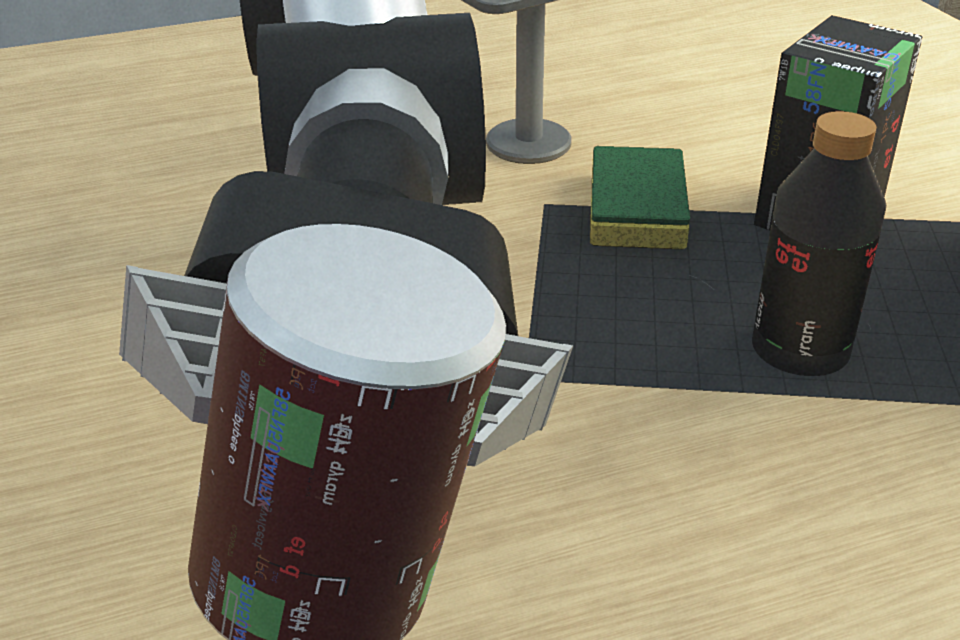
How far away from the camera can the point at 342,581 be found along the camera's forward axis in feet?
0.963

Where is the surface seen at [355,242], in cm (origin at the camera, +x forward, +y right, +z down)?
(30.5, -3.5, -2.2)

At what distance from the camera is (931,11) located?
109.3cm

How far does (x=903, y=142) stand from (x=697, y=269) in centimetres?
26.1

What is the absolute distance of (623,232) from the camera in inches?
29.23

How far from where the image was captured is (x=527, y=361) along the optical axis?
0.359m

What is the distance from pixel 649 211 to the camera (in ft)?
2.427

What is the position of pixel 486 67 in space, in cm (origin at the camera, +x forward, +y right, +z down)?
(99.7, 0.6, -23.0)

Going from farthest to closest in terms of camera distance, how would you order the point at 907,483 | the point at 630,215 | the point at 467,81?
the point at 630,215, the point at 907,483, the point at 467,81

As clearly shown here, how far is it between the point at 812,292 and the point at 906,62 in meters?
0.202

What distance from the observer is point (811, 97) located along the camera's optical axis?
69.8 cm

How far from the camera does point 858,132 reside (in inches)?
22.30

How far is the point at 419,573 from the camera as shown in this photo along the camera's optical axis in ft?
1.021

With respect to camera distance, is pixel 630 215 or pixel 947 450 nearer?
pixel 947 450

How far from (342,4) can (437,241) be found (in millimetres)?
179

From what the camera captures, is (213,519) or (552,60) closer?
(213,519)

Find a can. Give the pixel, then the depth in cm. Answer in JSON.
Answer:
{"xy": [338, 433], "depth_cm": 26.6}

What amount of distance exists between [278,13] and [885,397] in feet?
1.343
